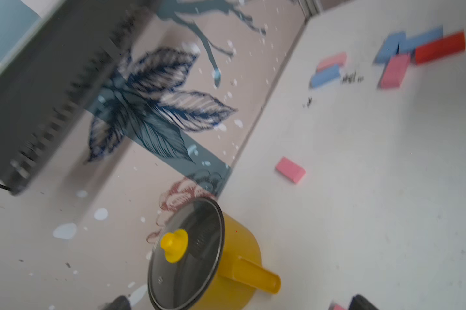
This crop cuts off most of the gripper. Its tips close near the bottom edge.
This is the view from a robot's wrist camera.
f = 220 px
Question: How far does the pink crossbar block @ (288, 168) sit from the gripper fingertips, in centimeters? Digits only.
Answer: 36.2

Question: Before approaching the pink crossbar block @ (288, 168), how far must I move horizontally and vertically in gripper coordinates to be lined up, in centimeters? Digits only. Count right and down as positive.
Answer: [10.1, 9.0]

